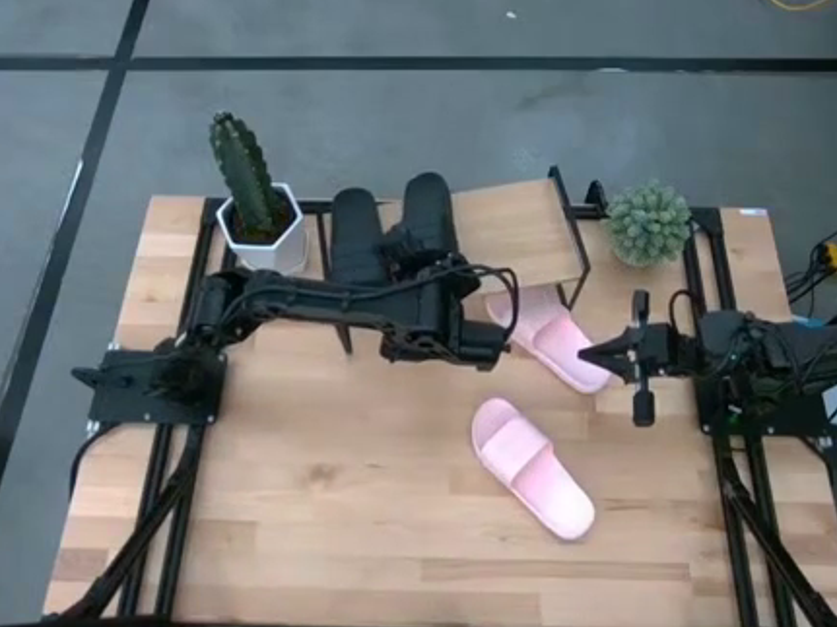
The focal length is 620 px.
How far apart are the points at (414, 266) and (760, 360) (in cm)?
46.3
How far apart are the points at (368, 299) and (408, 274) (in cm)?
13.9
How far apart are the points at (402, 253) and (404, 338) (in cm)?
13.5
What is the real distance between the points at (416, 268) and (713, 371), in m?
0.419
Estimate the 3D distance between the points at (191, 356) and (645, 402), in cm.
61.0
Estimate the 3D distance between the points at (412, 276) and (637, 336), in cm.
32.2
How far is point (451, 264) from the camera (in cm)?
78.1
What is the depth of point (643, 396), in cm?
81.7
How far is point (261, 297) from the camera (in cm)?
67.5
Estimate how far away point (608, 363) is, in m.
0.860
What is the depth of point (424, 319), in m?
0.693
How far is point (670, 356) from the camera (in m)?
0.797
